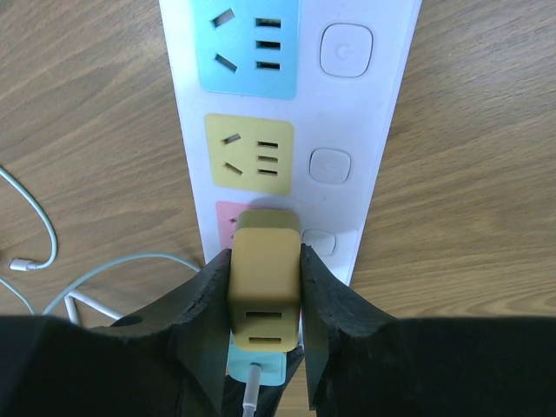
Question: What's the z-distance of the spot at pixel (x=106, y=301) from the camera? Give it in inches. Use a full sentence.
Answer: The distance from the camera to the spot at pixel (x=106, y=301) is 11.8 inches.

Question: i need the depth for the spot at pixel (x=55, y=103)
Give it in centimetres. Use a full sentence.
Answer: From where the picture was taken, the spot at pixel (x=55, y=103) is about 17.2 centimetres away.

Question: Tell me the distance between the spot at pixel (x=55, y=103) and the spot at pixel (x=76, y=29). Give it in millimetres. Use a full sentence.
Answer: The actual distance between the spot at pixel (x=55, y=103) and the spot at pixel (x=76, y=29) is close to 45 millimetres.

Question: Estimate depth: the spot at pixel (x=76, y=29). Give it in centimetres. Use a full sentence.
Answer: The spot at pixel (x=76, y=29) sits 14.4 centimetres from the camera.

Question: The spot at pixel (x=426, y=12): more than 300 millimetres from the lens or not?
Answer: No.

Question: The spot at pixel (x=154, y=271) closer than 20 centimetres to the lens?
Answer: No.

